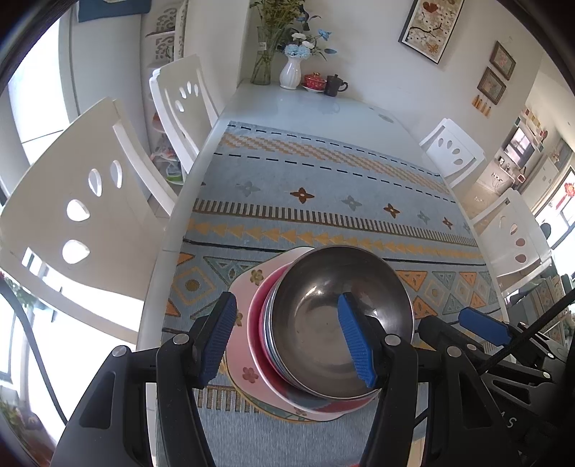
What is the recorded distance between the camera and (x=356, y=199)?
1.389 ft

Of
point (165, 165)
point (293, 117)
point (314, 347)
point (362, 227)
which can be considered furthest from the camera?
point (165, 165)

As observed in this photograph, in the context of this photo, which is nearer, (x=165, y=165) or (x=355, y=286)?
(x=355, y=286)

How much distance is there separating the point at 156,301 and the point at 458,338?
302 mm

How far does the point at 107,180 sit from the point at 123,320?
25.0cm

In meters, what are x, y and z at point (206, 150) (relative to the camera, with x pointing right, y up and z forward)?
(-0.170, 0.194, 0.430)

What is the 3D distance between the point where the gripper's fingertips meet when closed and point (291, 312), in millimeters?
33

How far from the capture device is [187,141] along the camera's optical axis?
1.960 feet

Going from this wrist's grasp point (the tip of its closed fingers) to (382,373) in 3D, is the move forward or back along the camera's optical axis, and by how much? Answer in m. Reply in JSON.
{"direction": "back", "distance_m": 0.068}

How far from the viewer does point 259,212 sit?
0.354 metres

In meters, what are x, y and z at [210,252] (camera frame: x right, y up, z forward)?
(-0.104, -0.017, 0.294)

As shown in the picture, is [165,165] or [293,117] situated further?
[165,165]

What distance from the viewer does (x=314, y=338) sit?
6.25 inches

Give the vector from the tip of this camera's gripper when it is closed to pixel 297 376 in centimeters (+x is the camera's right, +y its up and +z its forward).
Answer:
(0.8, -5.2, -0.9)

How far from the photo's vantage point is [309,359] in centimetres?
14.5

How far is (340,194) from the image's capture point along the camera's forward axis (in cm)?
42.3

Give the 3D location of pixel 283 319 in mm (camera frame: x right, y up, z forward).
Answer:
(-1, -56, 149)

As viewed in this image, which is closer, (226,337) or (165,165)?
(226,337)

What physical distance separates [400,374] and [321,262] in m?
0.117

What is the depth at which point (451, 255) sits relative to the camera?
15.49 inches

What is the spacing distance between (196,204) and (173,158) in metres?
0.848

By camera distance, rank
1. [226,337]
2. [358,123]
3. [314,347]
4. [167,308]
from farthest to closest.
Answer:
[358,123] > [167,308] > [314,347] > [226,337]

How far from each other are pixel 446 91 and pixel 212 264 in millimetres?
1452

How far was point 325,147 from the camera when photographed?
0.526 metres

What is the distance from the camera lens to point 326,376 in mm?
133

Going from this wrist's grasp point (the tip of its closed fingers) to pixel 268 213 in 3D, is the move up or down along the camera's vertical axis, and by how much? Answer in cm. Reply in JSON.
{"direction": "up", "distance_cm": 7.7}

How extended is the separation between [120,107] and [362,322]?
494 mm
